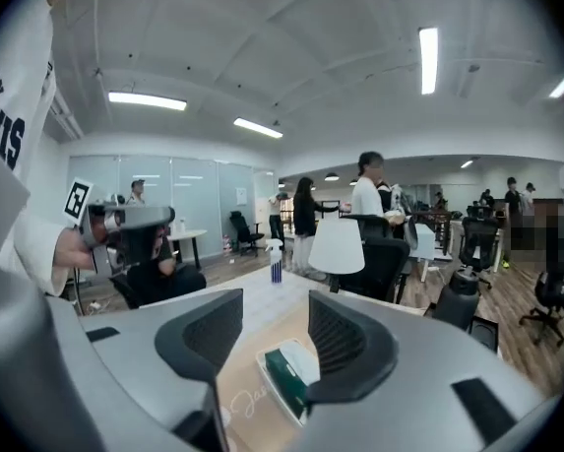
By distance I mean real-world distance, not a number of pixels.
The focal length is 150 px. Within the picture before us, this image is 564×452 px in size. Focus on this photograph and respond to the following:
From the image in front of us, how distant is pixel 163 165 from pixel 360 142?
4412 mm

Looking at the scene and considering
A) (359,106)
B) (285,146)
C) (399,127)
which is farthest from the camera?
(285,146)

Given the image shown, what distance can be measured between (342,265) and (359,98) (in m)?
4.072

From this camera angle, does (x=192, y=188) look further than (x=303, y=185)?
Yes

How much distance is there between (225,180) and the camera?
3575 millimetres

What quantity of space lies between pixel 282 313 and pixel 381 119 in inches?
157.93

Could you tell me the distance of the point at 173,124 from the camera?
2.488 m

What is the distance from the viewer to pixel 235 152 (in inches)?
146.24

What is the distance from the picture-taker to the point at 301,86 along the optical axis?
2.416 metres

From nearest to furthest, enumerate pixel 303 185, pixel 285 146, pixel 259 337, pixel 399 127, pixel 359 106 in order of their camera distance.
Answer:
1. pixel 259 337
2. pixel 303 185
3. pixel 399 127
4. pixel 359 106
5. pixel 285 146

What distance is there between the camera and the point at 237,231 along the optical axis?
3.602 m

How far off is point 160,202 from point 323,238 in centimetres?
333.1

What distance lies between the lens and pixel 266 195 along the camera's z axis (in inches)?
180.72

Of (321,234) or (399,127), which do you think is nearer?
(321,234)

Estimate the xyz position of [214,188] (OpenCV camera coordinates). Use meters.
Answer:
(-1.658, -0.911, 3.363)

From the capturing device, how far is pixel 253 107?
2959mm

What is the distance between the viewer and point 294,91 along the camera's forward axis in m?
2.572

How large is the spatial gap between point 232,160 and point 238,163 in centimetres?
19.8

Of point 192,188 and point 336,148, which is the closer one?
point 192,188

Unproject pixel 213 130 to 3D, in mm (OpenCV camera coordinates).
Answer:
(-1760, -2454, 3186)

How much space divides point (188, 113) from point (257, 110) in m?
1.703

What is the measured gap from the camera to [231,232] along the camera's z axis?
3.761 meters

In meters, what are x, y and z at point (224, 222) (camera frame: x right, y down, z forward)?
(-1.448, -0.095, 3.617)
